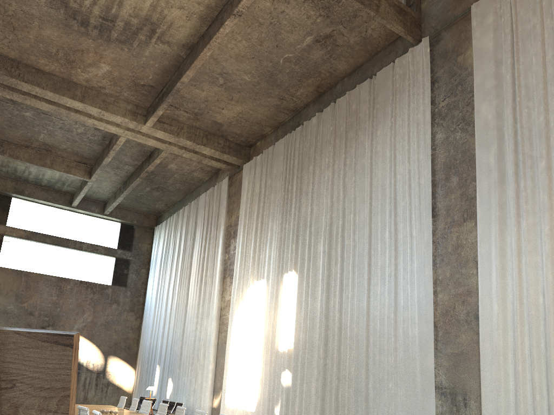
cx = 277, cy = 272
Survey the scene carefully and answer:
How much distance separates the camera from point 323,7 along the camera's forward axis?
10064 mm

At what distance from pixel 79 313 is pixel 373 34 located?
1685 cm

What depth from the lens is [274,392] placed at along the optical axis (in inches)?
472

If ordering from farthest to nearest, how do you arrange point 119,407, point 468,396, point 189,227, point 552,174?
point 189,227 → point 119,407 → point 468,396 → point 552,174

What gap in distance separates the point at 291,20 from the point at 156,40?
132 inches

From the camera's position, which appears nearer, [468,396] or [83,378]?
[468,396]

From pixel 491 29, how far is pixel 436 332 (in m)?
5.45

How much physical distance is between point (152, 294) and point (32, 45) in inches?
461

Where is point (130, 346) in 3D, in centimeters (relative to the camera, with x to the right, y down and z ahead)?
(-688, 351, 2226)

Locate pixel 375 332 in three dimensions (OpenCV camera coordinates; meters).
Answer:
(1.95, 1.21, 9.44)

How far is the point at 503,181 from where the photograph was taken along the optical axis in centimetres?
772

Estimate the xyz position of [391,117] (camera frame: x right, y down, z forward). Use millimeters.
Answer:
(2458, -3316, 10213)

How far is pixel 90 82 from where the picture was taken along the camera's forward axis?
1320cm

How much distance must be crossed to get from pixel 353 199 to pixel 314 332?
3.20 m

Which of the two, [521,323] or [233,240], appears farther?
[233,240]

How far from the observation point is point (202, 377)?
1563cm

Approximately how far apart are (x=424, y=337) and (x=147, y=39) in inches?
366

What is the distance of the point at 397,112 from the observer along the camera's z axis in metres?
10.1

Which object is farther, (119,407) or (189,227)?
(189,227)

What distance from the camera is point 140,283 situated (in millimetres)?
23015

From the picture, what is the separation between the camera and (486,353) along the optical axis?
24.1 feet

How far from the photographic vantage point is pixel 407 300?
8899 mm

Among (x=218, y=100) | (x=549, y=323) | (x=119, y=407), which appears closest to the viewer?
(x=549, y=323)
